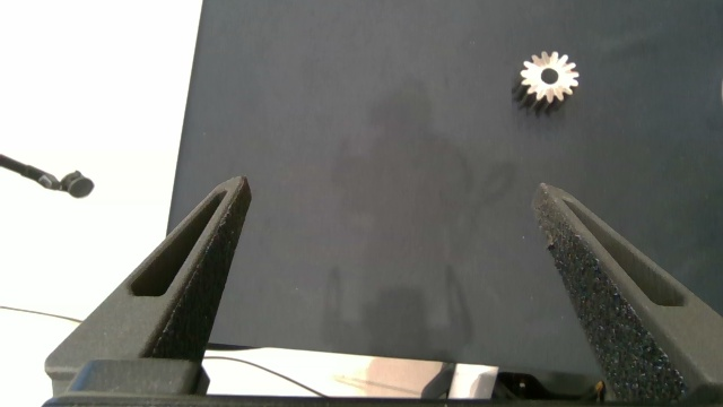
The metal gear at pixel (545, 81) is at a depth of 34.5 centimeters.
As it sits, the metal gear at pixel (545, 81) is 3.2 centimeters tall.
